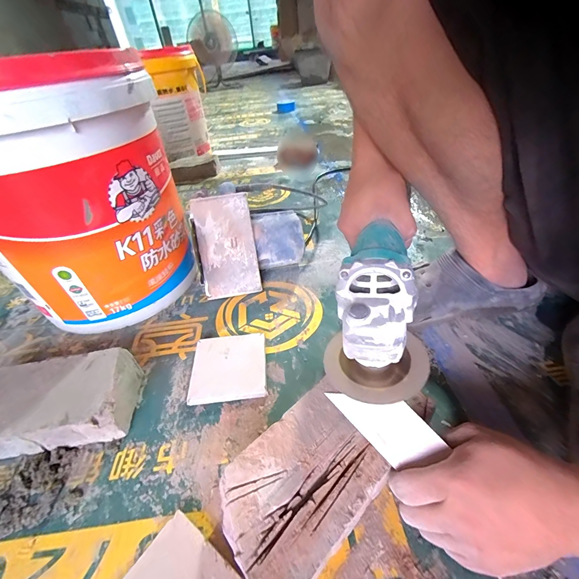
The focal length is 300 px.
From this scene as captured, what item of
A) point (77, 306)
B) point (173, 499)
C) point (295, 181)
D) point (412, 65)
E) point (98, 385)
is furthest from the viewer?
point (295, 181)

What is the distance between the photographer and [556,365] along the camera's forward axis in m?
0.369

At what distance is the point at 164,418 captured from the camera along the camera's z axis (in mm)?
364

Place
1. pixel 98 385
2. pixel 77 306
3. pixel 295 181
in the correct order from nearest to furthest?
pixel 98 385 < pixel 77 306 < pixel 295 181

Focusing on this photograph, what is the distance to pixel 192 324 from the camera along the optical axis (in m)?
0.483

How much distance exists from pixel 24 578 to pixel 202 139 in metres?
1.201

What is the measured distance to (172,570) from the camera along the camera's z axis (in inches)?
9.88

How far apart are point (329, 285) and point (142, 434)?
35.0cm

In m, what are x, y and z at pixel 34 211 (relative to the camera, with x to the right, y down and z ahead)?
(-0.297, -0.091, 0.349)

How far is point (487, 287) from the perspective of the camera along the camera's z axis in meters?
0.397

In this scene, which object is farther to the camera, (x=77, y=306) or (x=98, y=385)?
(x=77, y=306)

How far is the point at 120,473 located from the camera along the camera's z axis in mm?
320

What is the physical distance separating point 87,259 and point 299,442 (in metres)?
0.357

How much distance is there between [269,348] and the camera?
43.2 cm

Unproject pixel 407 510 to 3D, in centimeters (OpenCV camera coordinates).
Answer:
(9.6, 18.0, 24.4)

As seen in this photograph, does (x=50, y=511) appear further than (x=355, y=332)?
Yes

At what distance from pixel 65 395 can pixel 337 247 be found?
0.496 m

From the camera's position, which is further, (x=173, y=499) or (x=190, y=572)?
(x=173, y=499)

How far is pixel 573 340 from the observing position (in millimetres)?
361

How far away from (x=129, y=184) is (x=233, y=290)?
221 millimetres

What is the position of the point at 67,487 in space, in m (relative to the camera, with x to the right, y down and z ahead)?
(-0.233, 0.208, 0.314)

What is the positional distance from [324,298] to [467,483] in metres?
0.324

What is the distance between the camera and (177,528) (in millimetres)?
271
